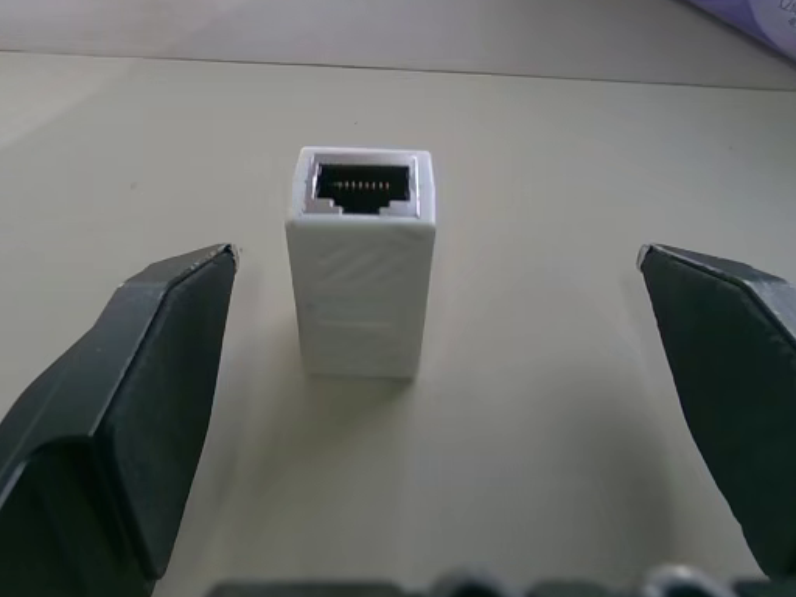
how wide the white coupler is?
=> approximately 2.1cm
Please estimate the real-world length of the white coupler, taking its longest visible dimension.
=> approximately 3.9cm
